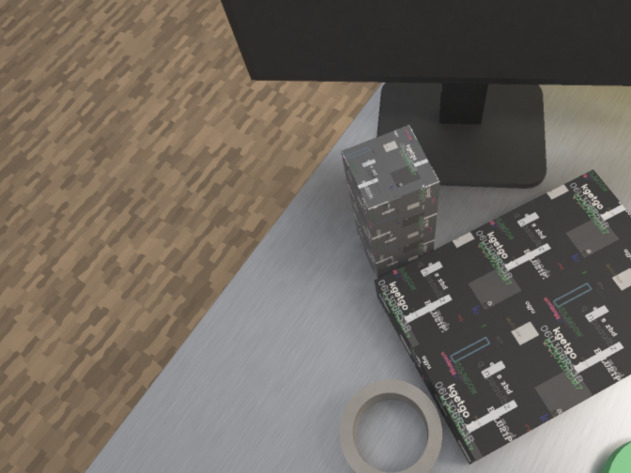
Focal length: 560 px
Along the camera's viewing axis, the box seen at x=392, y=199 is 50cm out.
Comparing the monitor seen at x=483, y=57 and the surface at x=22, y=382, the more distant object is the surface at x=22, y=382.
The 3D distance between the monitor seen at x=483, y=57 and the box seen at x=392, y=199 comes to 23cm.
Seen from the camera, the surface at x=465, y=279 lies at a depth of 60cm.
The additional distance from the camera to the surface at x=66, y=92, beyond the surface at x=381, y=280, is 117cm.
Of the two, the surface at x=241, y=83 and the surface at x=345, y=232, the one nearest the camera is the surface at x=345, y=232.
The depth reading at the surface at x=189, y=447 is 63cm.
